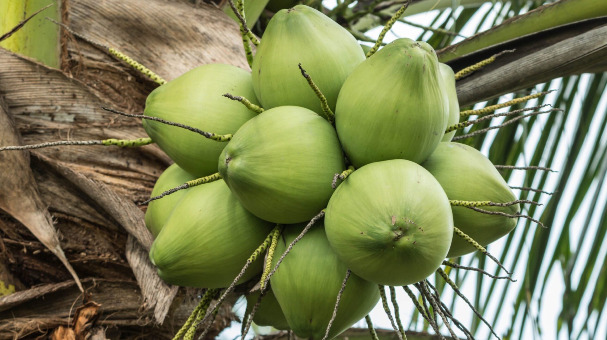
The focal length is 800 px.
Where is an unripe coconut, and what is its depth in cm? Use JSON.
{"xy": [393, 106], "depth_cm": 122.0}
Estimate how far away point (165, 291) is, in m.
1.471
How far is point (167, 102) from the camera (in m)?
1.394
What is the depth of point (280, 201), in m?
1.230
